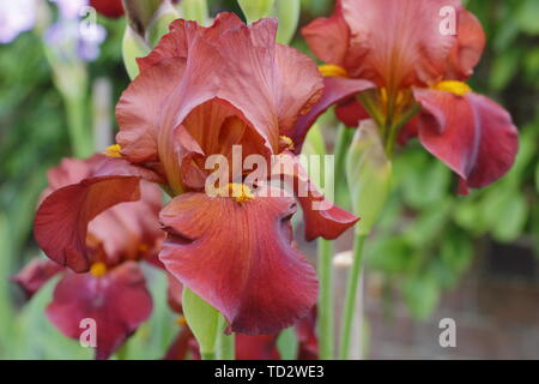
(1) Is the separation between the ruffled petal at 240,258 and the camera under 20 cm?
a: Yes
b: No
Solution: b
(2) Is the red velvety petal at 240,73 less than 26 cm out from the lens?
a: Yes
b: No
Solution: b
(3) how far away is the green bud sheath at 201,321 from the camera in this shot
a: 73.8 cm
b: 177.6 cm
c: 47.6 cm
d: 114.5 cm
Solution: c
(4) From this vantage point, how far off is the tall bearded iris bloom at 176,153?
a: 80.0 cm
b: 46.0 cm
Solution: b
(5) farther from camera: the point at 205,156 or the green flower stem at 351,298?
a: the green flower stem at 351,298
b: the point at 205,156
Solution: a
(6) How far would I have to move to get from the tall bearded iris bloom at 176,153 to the green bud sheath at 201,321 in a straight line?
a: 15.3 cm
b: 5.2 cm
c: 7.4 cm
d: 10.7 cm
Solution: c
(7) how far away is the point at 453,82 from the camera in this shot
a: 103.5 cm
b: 57.2 cm
Solution: b
(8) how far away is the point at 128,237 from the camera in this shot
a: 26.5 cm
b: 98.4 cm
c: 63.5 cm
d: 41.0 cm
Solution: c
